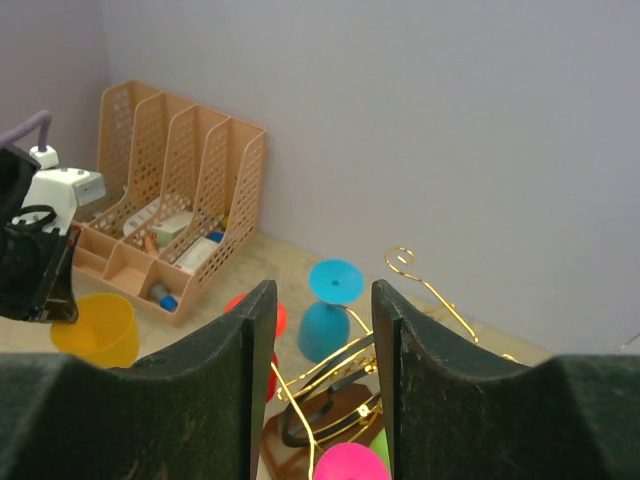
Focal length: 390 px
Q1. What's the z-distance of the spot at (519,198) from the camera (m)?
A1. About 0.693 metres from the camera.

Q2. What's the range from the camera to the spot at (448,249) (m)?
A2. 0.806 metres.

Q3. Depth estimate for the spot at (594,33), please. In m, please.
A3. Approximately 0.523 metres.

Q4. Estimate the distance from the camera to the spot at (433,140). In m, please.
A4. Depth: 0.687 metres.

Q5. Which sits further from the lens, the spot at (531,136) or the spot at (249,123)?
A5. The spot at (249,123) is further away.

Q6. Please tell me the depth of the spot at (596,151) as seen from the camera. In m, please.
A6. Its depth is about 0.605 metres.

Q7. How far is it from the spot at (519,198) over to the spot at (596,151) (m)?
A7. Around 0.134 metres.

